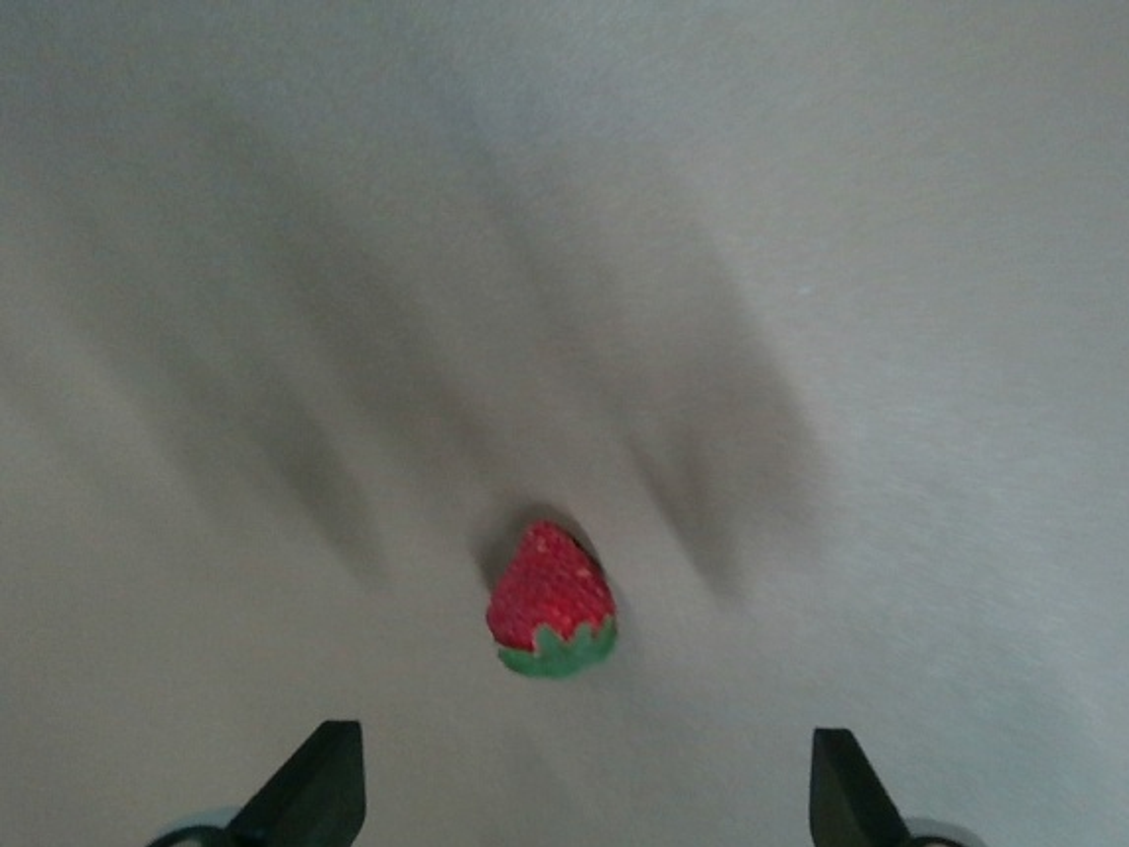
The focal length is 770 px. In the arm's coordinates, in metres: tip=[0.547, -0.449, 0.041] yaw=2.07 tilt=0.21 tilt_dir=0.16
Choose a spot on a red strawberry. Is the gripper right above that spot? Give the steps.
Red strawberry: pixel (548, 615)
Going straight down, the gripper lands at: (611, 658)
Gap right in the picture ≈ -0.012 m
Gap up in the picture ≈ 0.021 m
Picture right, in the arm's axes = (cos(yaw), sin(yaw)) = (cos(2.07), sin(2.07)) = (-0.479, 0.878)
Picture up, in the arm's axes = (-sin(yaw), cos(yaw)) = (-0.878, -0.479)
Move = gap right * picture right + gap up * picture up = -0.012 * (-0.479, 0.878) + 0.021 * (-0.878, -0.479) = (-0.013, -0.021) m
Target = tip + move = (0.547, -0.449) + (-0.013, -0.021) = (0.534, -0.470) m
Distance to move = sqrt((-0.013)^2 + (-0.021)^2) = 0.025 m
Lined up (within 0.02 m)? 0.025 >= 0.02, so no
